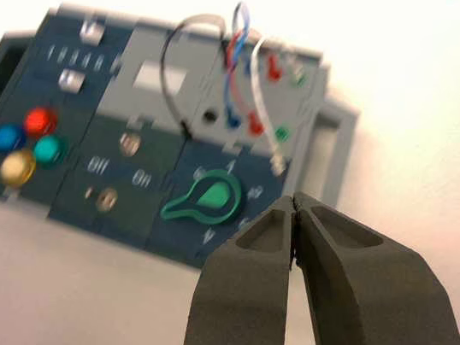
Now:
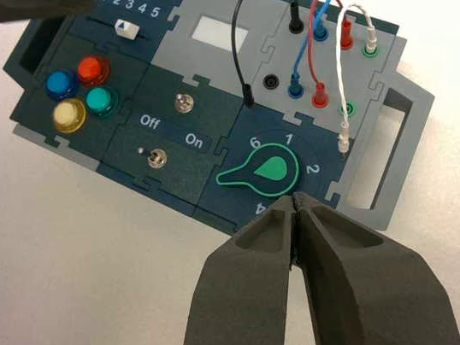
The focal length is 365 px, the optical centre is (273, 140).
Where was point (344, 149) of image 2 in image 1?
[277, 172]
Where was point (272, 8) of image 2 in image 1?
[205, 49]
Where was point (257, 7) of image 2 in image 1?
[190, 49]
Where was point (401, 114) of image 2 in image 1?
[331, 133]
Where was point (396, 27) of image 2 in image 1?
[320, 56]
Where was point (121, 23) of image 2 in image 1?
[66, 75]
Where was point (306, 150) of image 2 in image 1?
[247, 176]
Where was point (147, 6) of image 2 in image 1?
[91, 58]
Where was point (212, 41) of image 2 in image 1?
[154, 84]
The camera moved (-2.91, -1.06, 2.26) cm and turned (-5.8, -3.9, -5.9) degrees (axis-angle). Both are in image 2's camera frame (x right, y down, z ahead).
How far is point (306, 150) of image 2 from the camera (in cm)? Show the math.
Same point in image 1: (247, 176)
Lens distortion: small
Without the rotation = (247, 176) rotated by (5.8, 3.9, 5.9) degrees = (270, 137)
Parallax in x = 270 - 306 = -36 px
Pixels from centre = 270 - 273 = -3 px
Depth = (focal length × move right - pixels from centre × move ahead) / parallax = (365 × (-2.91) - (-3) × 2.26) / (-36) = (-1062.15 - (-6.78)) / (-36) = -1055.37 / (-36) = 29.3 cm
